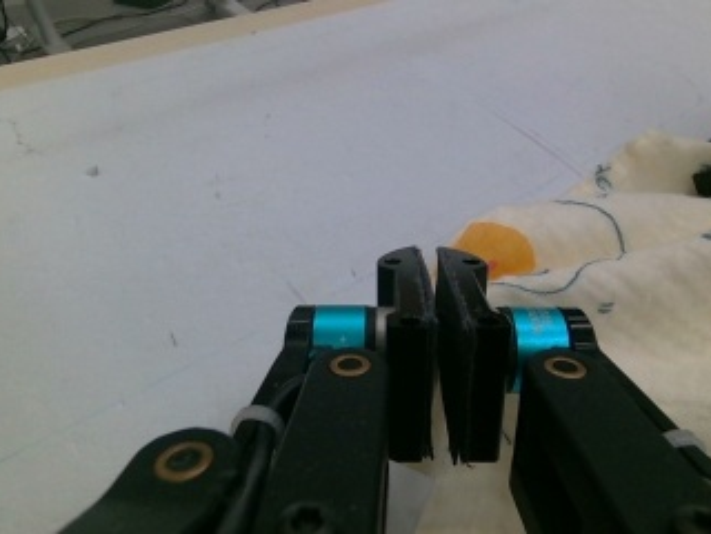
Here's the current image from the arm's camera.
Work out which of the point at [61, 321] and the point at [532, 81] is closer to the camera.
the point at [61, 321]

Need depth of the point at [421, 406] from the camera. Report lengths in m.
about 0.079 metres

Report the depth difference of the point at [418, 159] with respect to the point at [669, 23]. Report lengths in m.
about -0.115 metres

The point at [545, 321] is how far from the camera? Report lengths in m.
about 0.079 metres

